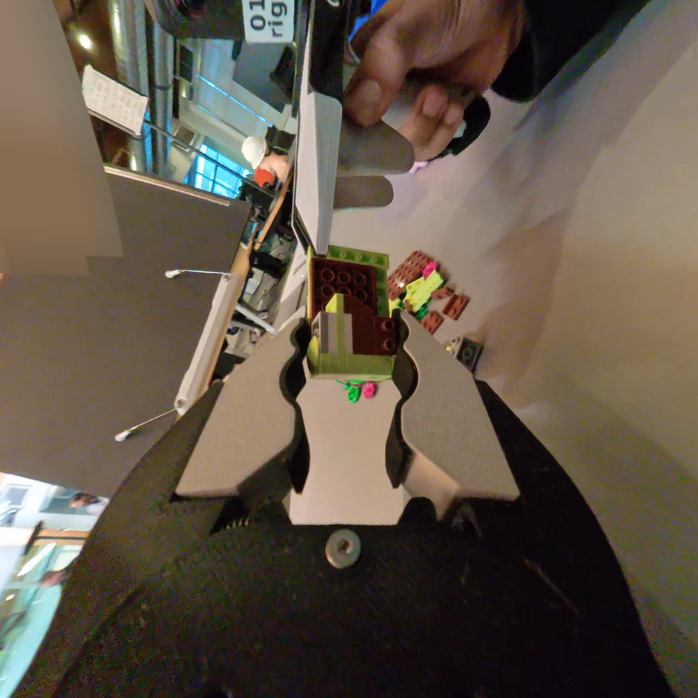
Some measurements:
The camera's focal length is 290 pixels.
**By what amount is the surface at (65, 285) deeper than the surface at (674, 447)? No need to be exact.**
Around 32 cm

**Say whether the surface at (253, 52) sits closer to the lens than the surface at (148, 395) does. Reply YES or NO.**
NO

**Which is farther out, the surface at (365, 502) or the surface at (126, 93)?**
The surface at (126, 93)

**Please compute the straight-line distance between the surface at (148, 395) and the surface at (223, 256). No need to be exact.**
Around 23 cm

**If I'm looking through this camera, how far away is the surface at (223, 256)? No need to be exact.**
Around 45 cm

